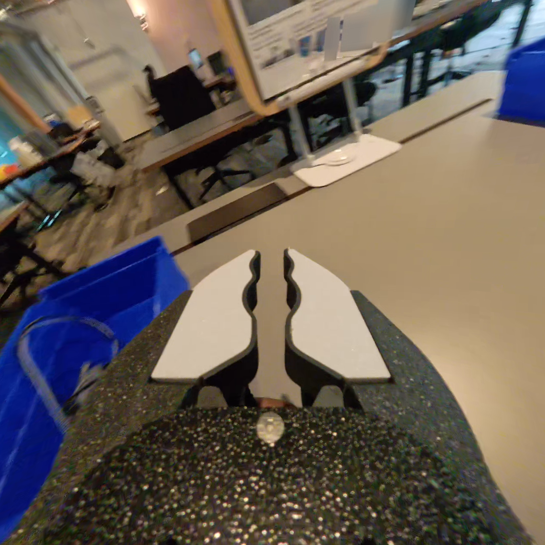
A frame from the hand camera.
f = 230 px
How much deeper does the spot at column 6, row 117 sit in the image than the spot at column 225, row 173, in mm? 2132 mm.
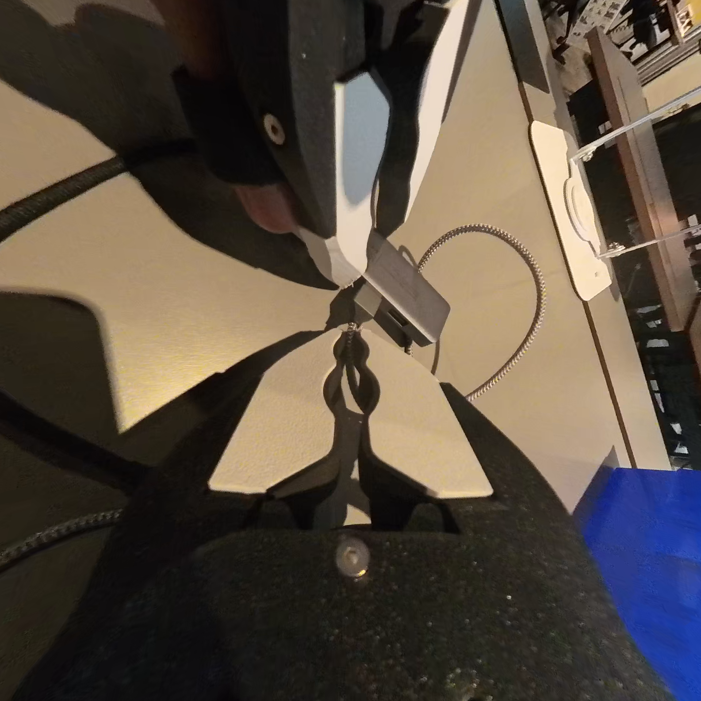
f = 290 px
How much deeper does the spot at column 491, row 217 sit in the image than the spot at column 144, row 698, in mm? 233 mm.
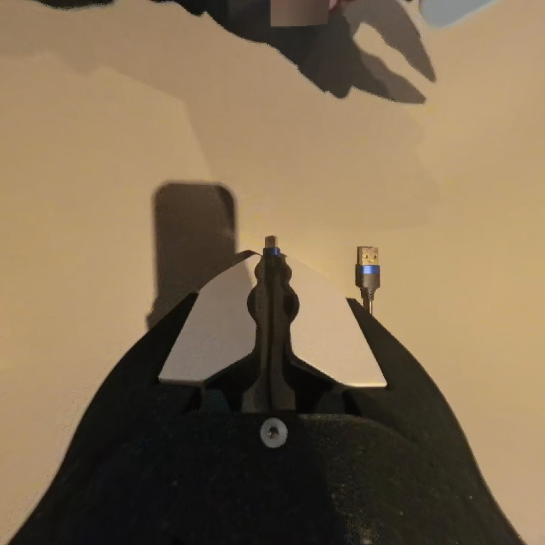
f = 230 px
How much deeper does the spot at column 88, row 234 sit in the image than the spot at column 211, row 373, in mm? 66 mm.
